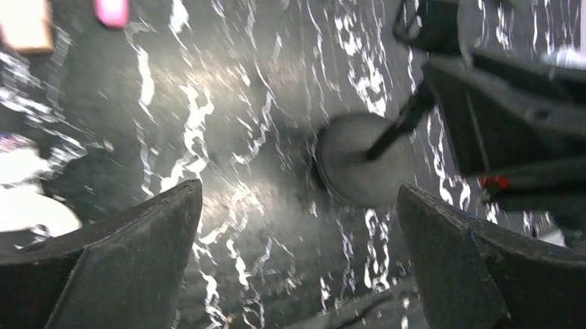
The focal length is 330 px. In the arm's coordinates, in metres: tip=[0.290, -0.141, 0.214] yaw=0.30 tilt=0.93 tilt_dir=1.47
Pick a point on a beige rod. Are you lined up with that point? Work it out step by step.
Beige rod: at (18, 8)
Going straight down, the gripper lands at: (207, 158)
Offset right in the image ≈ -0.137 m
Offset up in the image ≈ 0.115 m
Image right, in the arm's axes = (cos(yaw), sin(yaw)) = (cos(0.30), sin(0.30)) = (0.955, 0.296)
Image up, in the arm's axes = (-sin(yaw), cos(yaw)) = (-0.296, 0.955)
Move = offset right × image right + offset up × image up = -0.137 × (0.955, 0.296) + 0.115 × (-0.296, 0.955) = (-0.165, 0.069) m
Goal = tip + move = (0.290, -0.141) + (-0.165, 0.069) = (0.125, -0.072) m
Length of the move = √((-0.165)² + 0.069²) = 0.179 m
Lined up (within 0.02 m)? 0.179 ≥ 0.02, so no
